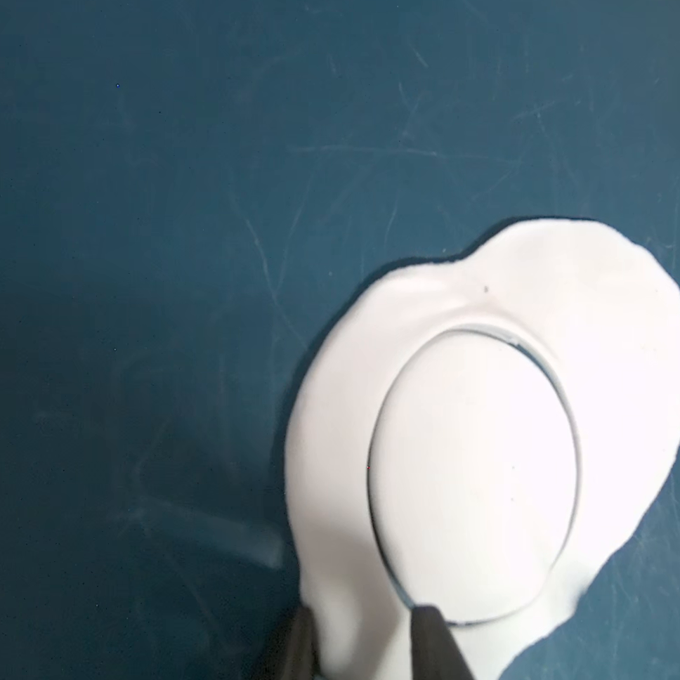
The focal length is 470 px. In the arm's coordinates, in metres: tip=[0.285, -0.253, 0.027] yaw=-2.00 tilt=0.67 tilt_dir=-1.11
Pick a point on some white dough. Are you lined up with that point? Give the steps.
White dough: pixel (560, 291)
Where the gripper would land, going straight down: (356, 612)
Error right in the picture ≈ 0.060 m
Error up in the picture ≈ 0.068 m
Picture right, in the arm's axes = (cos(yaw), sin(yaw)) = (cos(-2.00), sin(-2.00)) = (-0.416, -0.909)
Picture up, in the arm's axes = (-sin(yaw), cos(yaw)) = (0.909, -0.416)
Move = error right · picture right + error up · picture up = 0.060 · (-0.416, -0.909) + 0.068 · (0.909, -0.416) = (0.037, -0.083) m
Goal = tip + move = (0.285, -0.253) + (0.037, -0.083) = (0.322, -0.336) m
Distance to move = √(0.037² + (-0.083)²) = 0.091 m
Lined up (within 0.02 m)? 0.091 ≥ 0.02, so no
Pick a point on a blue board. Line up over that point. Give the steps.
Blue board: pixel (125, 153)
Where the gripper would land, going straight down: (356, 612)
Error right in the picture ≈ -0.044 m
Error up in the picture ≈ 0.085 m
Picture right, in the arm's axes = (cos(yaw), sin(yaw)) = (cos(-2.00), sin(-2.00)) = (-0.416, -0.909)
Picture up, in the arm's axes = (-sin(yaw), cos(yaw)) = (0.909, -0.416)
Move = error right · picture right + error up · picture up = -0.044 · (-0.416, -0.909) + 0.085 · (0.909, -0.416) = (0.096, 0.005) m
Goal = tip + move = (0.285, -0.253) + (0.096, 0.005) = (0.381, -0.248) m
Distance to move = √(0.096² + 0.005²) = 0.096 m
Lined up to begin with (within 0.02 m)? 0.096 ≥ 0.02, so no
